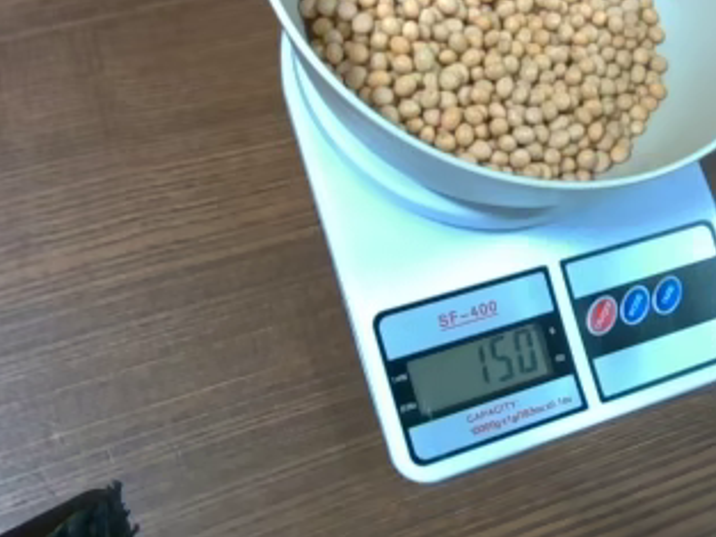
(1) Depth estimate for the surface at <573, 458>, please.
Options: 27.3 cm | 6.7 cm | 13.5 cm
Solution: 27.3 cm
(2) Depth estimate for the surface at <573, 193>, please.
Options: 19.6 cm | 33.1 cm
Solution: 19.6 cm
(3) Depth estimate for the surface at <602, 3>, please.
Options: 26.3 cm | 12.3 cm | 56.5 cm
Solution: 26.3 cm
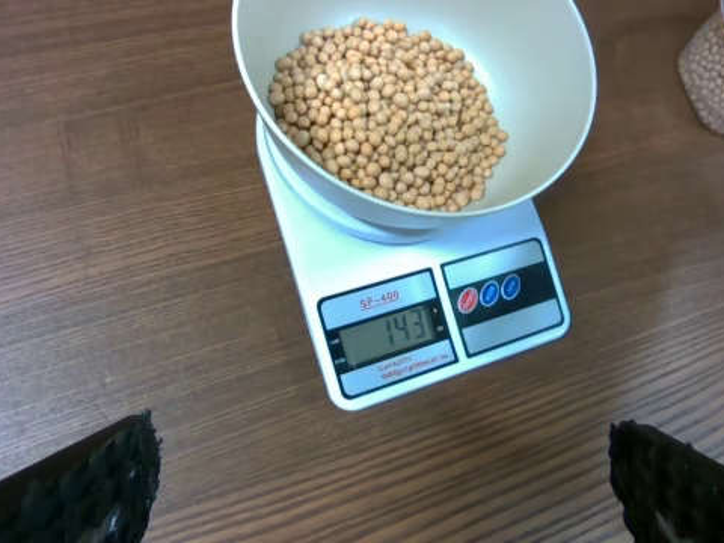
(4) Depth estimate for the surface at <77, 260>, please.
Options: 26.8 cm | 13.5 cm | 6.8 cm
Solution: 26.8 cm
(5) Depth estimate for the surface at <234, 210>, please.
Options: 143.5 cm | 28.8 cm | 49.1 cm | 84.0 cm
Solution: 28.8 cm
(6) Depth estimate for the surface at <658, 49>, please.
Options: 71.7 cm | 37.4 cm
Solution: 37.4 cm
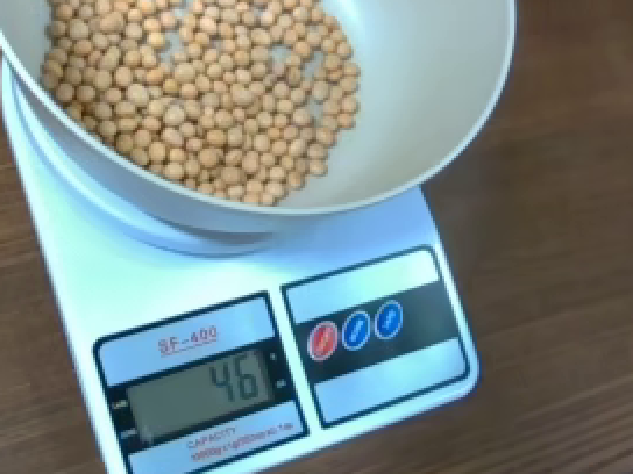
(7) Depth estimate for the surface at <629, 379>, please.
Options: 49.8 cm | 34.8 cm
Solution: 34.8 cm
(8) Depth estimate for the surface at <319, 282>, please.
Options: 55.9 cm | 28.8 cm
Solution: 28.8 cm
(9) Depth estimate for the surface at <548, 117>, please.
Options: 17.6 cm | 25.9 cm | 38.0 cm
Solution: 38.0 cm
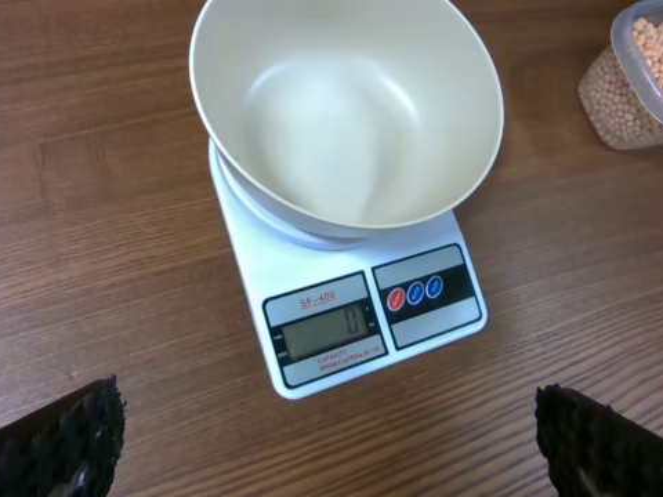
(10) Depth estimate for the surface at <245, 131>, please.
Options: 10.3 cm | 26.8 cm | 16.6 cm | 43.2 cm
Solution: 26.8 cm
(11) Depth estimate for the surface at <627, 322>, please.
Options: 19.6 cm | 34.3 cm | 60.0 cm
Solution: 34.3 cm
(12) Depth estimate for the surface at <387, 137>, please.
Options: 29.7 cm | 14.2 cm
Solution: 29.7 cm
